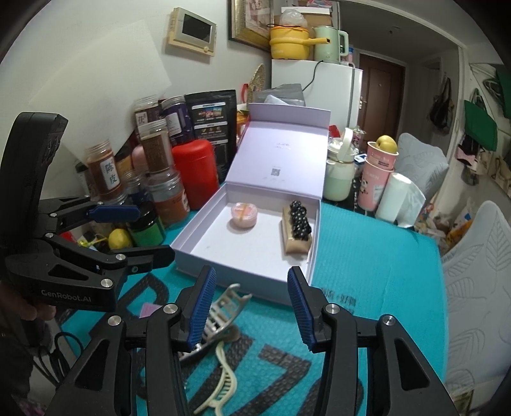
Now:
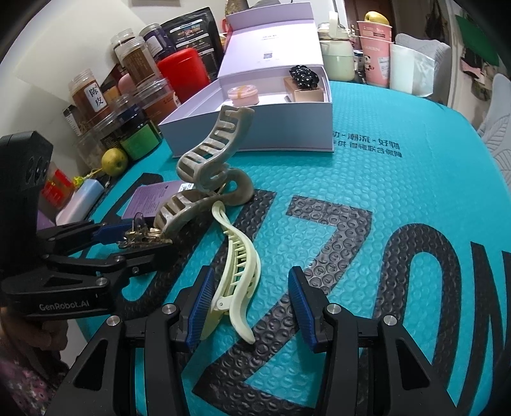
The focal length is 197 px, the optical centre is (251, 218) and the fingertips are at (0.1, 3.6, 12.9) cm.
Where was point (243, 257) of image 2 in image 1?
[229, 383]
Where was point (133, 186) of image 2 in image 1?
[140, 284]
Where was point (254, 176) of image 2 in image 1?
[241, 321]
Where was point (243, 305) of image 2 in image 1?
[222, 406]
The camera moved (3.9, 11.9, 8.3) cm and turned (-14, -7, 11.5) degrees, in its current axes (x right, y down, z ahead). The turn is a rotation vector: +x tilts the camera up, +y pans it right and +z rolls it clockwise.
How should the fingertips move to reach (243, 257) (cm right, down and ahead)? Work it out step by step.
Match in image 1: (229, 383)
Lens distortion: too large to triangulate
Estimated depth ≈ 13.2 cm
Right of the camera = (x - centre x) · depth / focal length = (243 - 251) · 13.2 / 197 = -0.5 cm
Down from the camera = (y - centre y) · depth / focal length = (257 - 218) · 13.2 / 197 = 2.6 cm
Offset = (right, down, depth) - fingertips = (-0.5, 2.6, 13.2) - (0.1, 3.6, 12.9) = (-0.6, -1.0, 0.3) cm
Between the fingers? maybe
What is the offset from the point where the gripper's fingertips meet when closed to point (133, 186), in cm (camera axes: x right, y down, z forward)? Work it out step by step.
Match in image 1: (140, 284)
Lens distortion: too large to triangulate
Estimated depth ≈ 25.4 cm
Right of the camera ≈ -17.5 cm
Down from the camera ≈ -4.7 cm
Offset = (right, down, depth) - fingertips = (-17.5, -4.7, 25.4) - (0.1, 3.6, 12.9) = (-17.6, -8.3, 12.5) cm
Between the fingers? no
